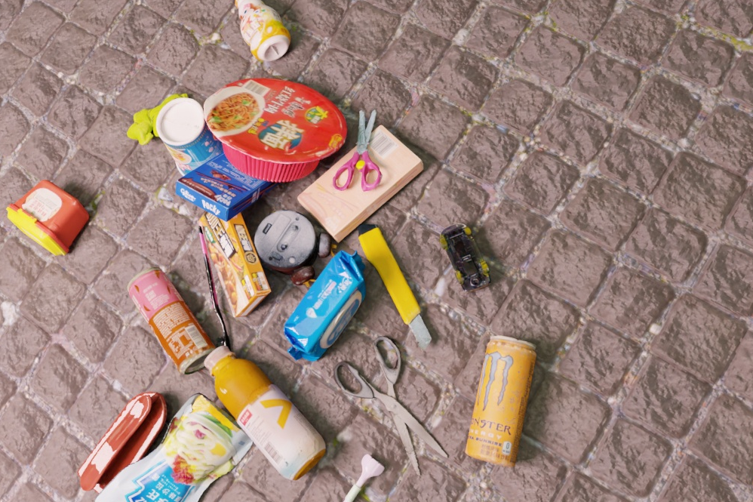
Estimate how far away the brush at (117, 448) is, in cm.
89.8
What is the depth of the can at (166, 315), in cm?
93.6
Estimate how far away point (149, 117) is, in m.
1.022
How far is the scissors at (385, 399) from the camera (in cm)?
87.3
